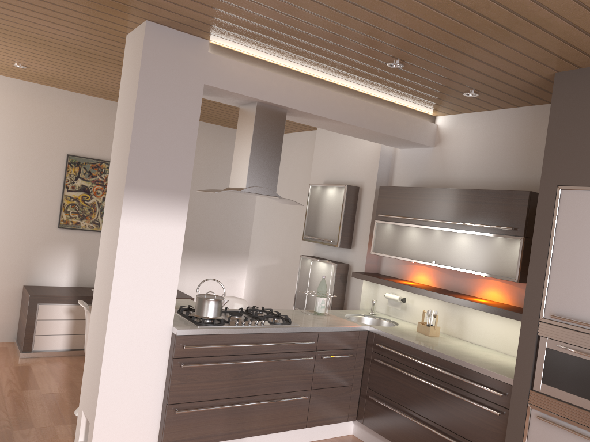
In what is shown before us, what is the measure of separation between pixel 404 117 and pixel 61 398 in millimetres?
3568

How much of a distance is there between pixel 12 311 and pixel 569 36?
17.8 feet

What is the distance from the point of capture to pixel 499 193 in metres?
3.47

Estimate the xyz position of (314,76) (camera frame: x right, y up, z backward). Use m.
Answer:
(0.14, 1.04, -3.65)

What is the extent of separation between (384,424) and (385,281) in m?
1.13

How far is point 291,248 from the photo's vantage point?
19.7 ft

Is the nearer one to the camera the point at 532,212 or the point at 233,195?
the point at 532,212

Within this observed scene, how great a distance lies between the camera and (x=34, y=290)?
5121 millimetres

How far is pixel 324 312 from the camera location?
422 cm

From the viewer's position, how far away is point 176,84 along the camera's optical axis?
10.1ft

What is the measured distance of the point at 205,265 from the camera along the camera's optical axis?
649cm

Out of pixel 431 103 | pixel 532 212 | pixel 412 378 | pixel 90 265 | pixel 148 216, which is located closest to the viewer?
pixel 148 216

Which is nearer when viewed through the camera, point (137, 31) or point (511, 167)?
point (137, 31)

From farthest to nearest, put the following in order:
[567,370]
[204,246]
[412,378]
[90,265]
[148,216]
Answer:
[204,246], [90,265], [412,378], [148,216], [567,370]

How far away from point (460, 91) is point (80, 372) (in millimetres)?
4062

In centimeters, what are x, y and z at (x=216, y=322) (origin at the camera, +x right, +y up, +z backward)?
(-52, -68, -344)

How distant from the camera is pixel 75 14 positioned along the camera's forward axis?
3006 millimetres

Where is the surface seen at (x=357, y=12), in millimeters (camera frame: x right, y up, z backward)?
(301, 1004, -2464)

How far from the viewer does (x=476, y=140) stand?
13.3 ft

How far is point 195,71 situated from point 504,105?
2252mm

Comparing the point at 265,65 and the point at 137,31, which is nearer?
the point at 137,31

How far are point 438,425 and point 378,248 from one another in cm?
151

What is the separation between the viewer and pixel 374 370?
12.9 feet
